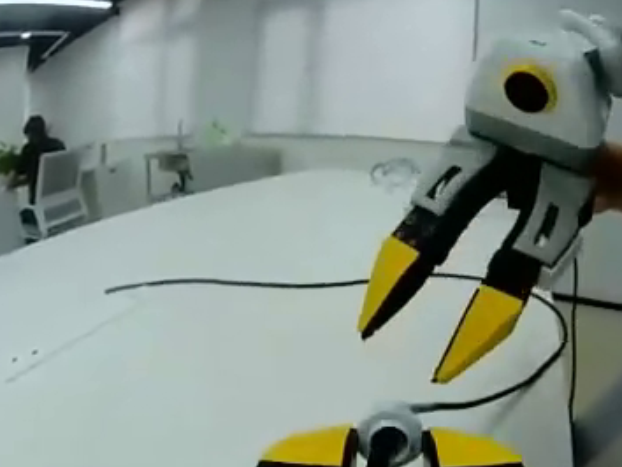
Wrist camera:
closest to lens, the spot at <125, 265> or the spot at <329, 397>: The spot at <329, 397>
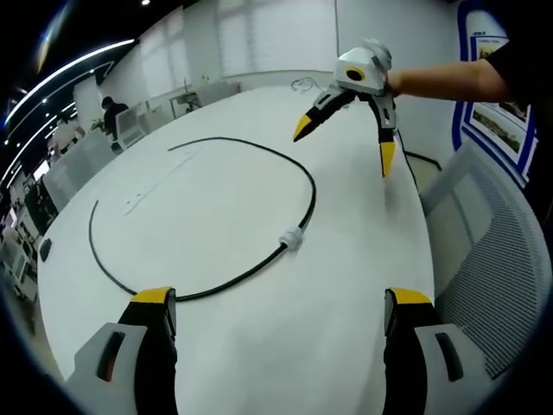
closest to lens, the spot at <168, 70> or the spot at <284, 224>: The spot at <284, 224>
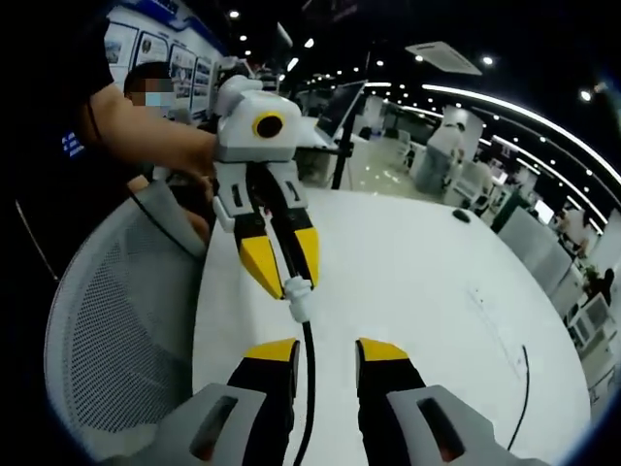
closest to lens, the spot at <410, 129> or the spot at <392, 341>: The spot at <392, 341>
